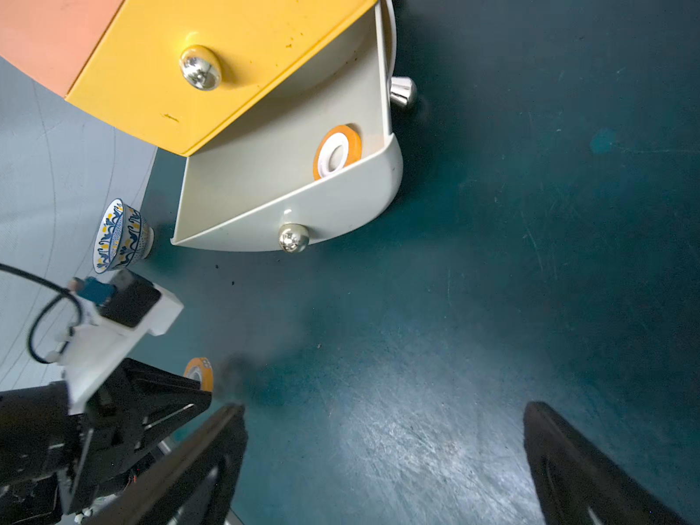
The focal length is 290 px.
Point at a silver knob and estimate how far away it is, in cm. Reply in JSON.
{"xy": [197, 61], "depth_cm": 18.0}
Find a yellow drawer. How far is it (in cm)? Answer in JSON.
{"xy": [264, 37], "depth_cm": 18.1}
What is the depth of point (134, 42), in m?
0.178
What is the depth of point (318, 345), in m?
0.267
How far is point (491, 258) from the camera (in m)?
0.201
